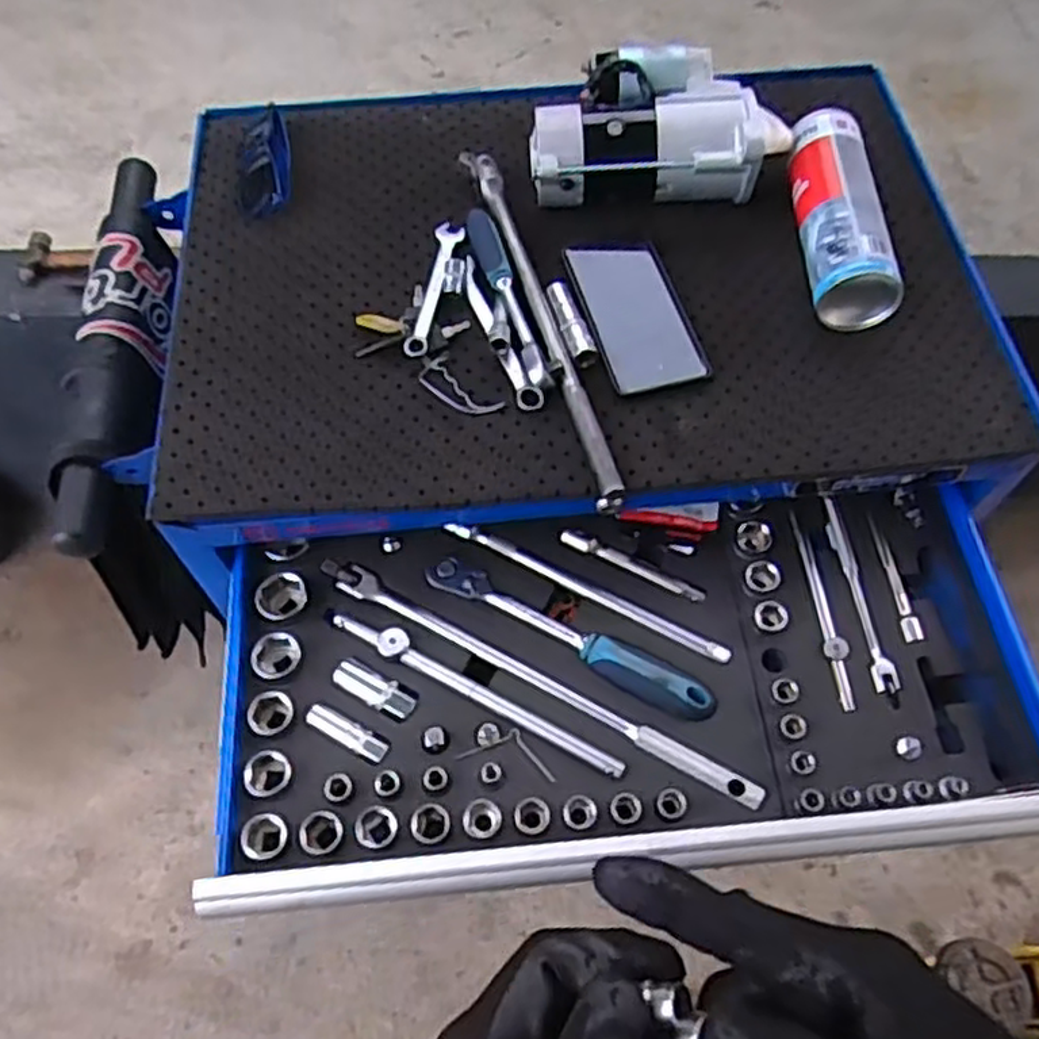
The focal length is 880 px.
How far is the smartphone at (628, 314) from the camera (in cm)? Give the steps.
Edge pixels: (610, 249), (666, 387)
Real size across the line of sight ≈ 12.3 cm
Size in the image = √((666 − 610)² + (387 − 249)²) = 149 px
Depth = focal length × real size / size in the image = 880 × 12.3 / 149 = 72.6 cm
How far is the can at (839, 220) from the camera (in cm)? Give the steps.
Edge pixels: (822, 108), (867, 330)
Real size across the line of sight ≈ 19.2 cm
Size in the image = √((867 − 822)² + (330 − 108)²) = 227 px
Depth = focal length × real size / size in the image = 880 × 19.2 / 227 = 74.4 cm
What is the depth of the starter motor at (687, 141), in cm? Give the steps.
Edge pixels: (529, 136), (790, 130)
Real size across the line of sight ≈ 22.9 cm
Size in the image = √((790 − 529)² + (136 − 130)²) = 261 px
Depth = focal length × real size / size in the image = 880 × 22.9 / 261 = 77.2 cm
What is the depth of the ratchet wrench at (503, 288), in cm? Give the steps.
Edge pixels: (474, 208), (540, 389)
Real size across the line of sight ≈ 15.8 cm
Size in the image = √((540 − 474)² + (389 − 208)²) = 193 px
Depth = focal length × real size / size in the image = 880 × 15.8 / 193 = 72.0 cm
